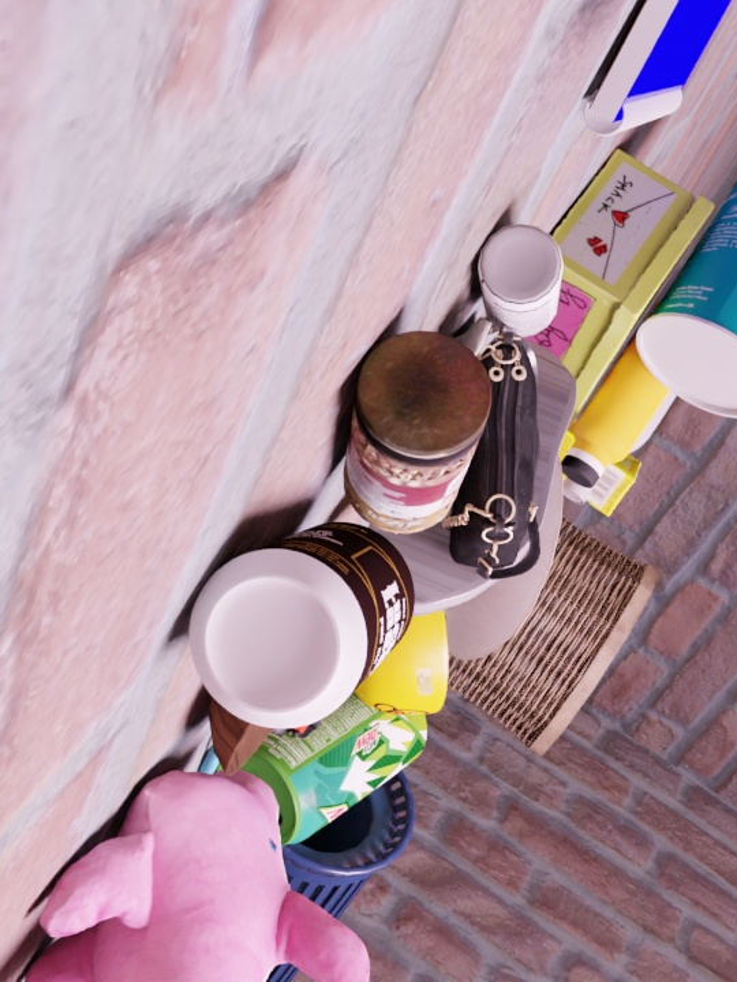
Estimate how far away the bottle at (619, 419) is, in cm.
93.8
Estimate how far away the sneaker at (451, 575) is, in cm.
74.9
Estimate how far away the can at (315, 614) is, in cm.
54.2
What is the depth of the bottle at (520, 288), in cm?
65.3
